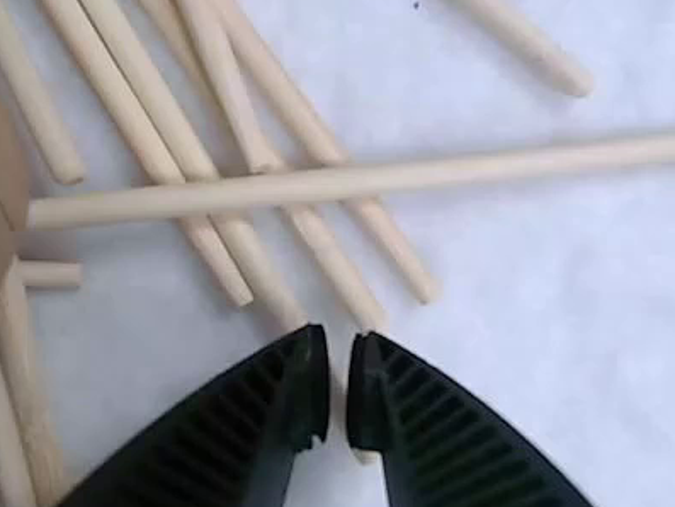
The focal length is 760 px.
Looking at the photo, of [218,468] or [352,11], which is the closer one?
[218,468]

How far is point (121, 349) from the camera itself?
149 mm

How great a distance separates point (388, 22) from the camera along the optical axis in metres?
0.15

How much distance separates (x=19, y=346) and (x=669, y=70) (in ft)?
0.44

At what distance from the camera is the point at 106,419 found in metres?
0.15

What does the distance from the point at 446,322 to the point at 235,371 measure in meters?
0.05

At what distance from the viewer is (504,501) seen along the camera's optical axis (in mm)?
93

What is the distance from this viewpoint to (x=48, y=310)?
149 mm

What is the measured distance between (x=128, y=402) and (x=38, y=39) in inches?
2.78

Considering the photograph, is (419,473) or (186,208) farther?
(186,208)

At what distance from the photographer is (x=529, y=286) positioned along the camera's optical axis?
0.493ft

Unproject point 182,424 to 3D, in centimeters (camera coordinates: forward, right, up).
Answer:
(10.9, -2.2, -2.4)

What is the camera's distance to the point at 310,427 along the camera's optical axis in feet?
0.41

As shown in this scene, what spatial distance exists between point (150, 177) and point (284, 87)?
30 mm

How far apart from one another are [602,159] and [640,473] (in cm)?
6.3

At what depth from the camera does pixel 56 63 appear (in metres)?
0.15

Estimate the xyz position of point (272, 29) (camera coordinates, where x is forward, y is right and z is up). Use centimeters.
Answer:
(14.9, -1.2, 4.3)

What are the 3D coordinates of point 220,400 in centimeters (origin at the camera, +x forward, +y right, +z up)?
(11.5, -1.7, -2.2)

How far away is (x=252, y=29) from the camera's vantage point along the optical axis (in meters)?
0.15

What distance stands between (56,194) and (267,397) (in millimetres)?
61

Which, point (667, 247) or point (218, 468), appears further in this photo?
point (667, 247)
